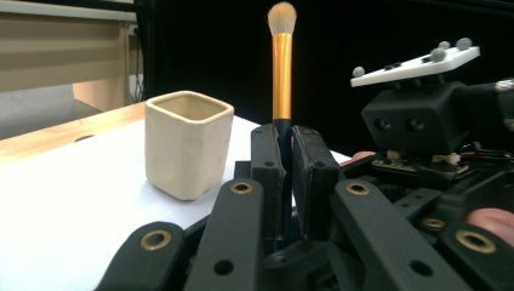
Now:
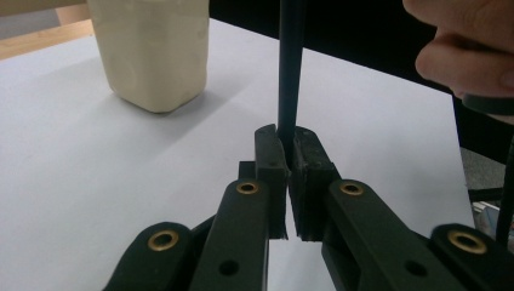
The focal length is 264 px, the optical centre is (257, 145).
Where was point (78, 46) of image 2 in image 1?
[115, 136]
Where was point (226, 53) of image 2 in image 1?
[236, 145]
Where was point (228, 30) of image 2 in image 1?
[236, 124]
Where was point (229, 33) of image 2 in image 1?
[238, 126]
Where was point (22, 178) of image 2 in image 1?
[78, 257]
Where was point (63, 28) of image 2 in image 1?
[99, 117]
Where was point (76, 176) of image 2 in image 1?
hidden
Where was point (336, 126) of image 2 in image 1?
hidden
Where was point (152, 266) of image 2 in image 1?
on the gripper
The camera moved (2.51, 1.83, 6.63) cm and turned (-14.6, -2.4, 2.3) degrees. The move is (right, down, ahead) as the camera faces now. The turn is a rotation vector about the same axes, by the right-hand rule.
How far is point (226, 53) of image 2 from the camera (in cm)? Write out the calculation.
In image 1: (236, 145)
Lens distortion: small
With the camera's turn undone = (236, 145) rotated by (14.6, 2.4, -2.3) degrees = (245, 77)
Disparity in y = 77 - 53 = 24 px
Pixels from centre = 77 - 145 = -68 px
Depth = (focal length * move down - pixels from centre * move ahead) / disparity = (264 * 1.83 - (-68) * 6.63) / 24 = (483.12 - (-450.84)) / 24 = 933.96 / 24 = 38.9 cm
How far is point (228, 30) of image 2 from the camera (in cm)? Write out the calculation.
In image 1: (236, 124)
Lens distortion: small
With the camera's turn undone = (236, 124) rotated by (14.6, 2.4, -2.3) degrees = (244, 54)
Disparity in y = 54 - 30 = 24 px
Pixels from centre = 54 - 145 = -91 px
Depth = (focal length * move down - pixels from centre * move ahead) / disparity = (264 * 1.83 - (-91) * 6.63) / 24 = (483.12 - (-603.33)) / 24 = 1086.45 / 24 = 45.3 cm
